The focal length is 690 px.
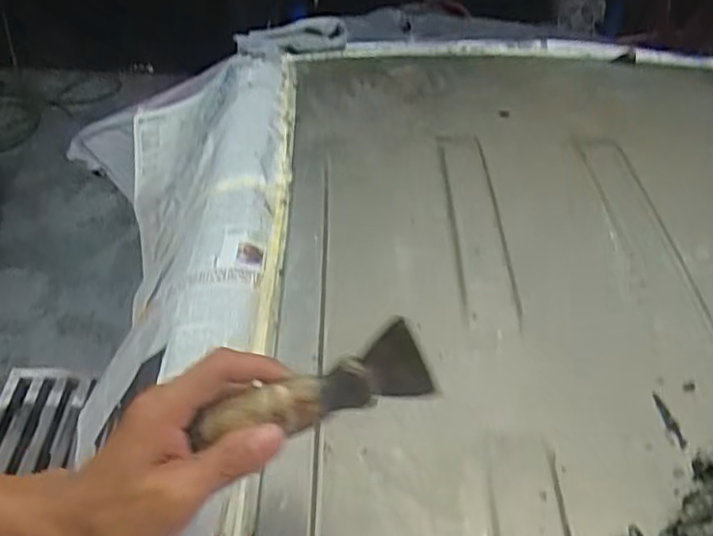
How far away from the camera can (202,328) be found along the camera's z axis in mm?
551

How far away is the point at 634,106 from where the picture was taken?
96.7 cm

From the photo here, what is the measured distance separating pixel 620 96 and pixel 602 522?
692 millimetres

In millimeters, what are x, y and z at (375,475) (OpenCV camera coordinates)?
(12, 136, 452)

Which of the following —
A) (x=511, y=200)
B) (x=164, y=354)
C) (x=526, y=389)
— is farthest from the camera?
(x=511, y=200)

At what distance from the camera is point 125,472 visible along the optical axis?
0.354 meters

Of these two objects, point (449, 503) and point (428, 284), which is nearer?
point (449, 503)

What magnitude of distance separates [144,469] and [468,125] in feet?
1.984

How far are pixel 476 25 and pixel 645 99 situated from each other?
1329 mm

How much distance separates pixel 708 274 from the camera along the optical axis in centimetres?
59.6

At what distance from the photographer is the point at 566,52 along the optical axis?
1.130 m

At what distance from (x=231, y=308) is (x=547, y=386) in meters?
0.256

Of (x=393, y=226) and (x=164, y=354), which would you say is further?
(x=393, y=226)

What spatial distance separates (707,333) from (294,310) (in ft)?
1.070

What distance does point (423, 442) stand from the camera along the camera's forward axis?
0.466m

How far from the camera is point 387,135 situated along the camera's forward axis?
2.544 ft

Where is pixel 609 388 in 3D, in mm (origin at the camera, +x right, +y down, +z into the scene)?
(185, 88, 505)

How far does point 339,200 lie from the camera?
69.0 cm

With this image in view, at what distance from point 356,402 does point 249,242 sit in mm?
291

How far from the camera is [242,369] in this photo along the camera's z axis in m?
0.367

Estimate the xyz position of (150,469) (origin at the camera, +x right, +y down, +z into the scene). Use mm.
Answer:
(-105, 102, 352)

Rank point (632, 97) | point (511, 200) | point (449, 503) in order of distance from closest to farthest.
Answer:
point (449, 503), point (511, 200), point (632, 97)

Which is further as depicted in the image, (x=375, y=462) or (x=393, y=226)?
(x=393, y=226)
